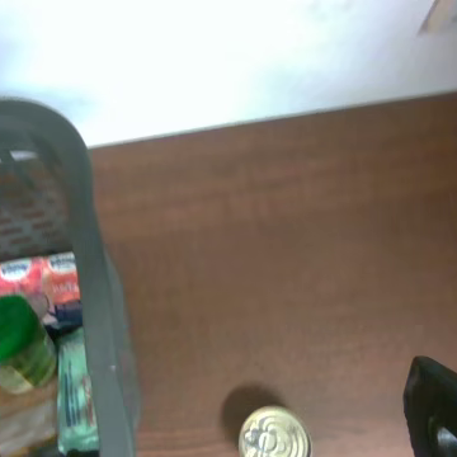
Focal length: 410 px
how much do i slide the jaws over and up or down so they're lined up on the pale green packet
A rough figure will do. Left 12 cm / down 28 cm.
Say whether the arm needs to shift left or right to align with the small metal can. Right.
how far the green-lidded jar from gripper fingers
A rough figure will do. 34 cm.
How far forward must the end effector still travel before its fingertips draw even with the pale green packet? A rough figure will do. 20 cm.
